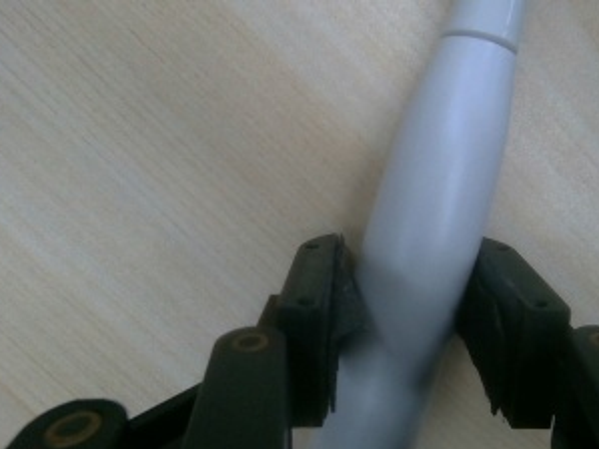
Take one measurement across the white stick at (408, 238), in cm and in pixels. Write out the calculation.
True span: about 2.1 cm
Edge pixels: (370, 226), (473, 258)
Span in pixels = sqrt((473 - 370)^2 + (258 - 226)^2) = 108 px
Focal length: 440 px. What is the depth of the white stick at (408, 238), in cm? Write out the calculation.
Depth = focal length * true span / span in pixels = 440 * 2.1 / 108 = 8.6 cm
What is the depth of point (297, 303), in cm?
7.1
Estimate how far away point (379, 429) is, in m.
0.087
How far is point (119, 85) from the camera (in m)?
0.109
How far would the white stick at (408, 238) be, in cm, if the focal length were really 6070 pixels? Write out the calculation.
Depth = focal length * true span / span in pixels = 6070 * 2.1 / 108 = 118.0 cm
